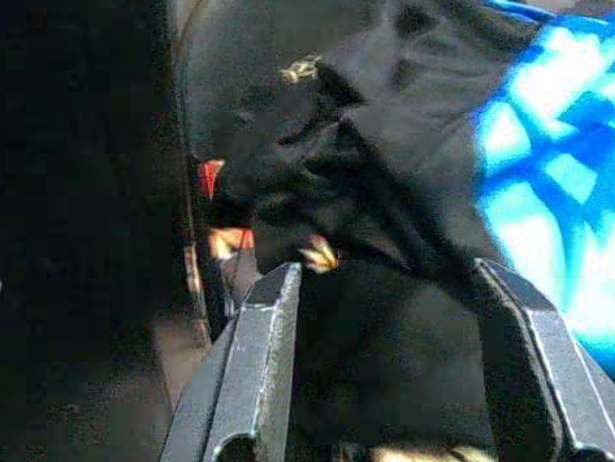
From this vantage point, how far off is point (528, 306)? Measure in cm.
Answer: 8.6 centimetres
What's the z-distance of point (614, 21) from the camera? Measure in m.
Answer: 0.272 metres
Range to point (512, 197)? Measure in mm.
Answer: 228 millimetres
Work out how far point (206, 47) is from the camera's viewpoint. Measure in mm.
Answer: 465 millimetres
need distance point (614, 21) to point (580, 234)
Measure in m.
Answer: 0.136 metres
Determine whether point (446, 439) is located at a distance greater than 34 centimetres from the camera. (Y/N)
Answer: N
